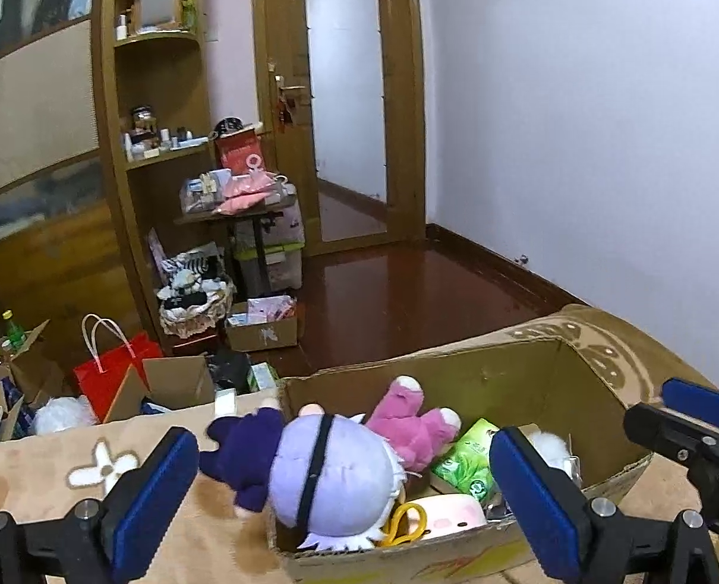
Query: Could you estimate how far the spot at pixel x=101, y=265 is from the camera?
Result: 108 centimetres
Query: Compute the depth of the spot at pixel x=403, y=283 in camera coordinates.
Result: 175 centimetres
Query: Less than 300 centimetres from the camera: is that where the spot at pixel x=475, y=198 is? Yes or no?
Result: yes
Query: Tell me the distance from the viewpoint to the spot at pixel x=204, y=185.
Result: 113 centimetres
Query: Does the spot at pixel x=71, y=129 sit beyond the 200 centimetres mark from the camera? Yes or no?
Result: no
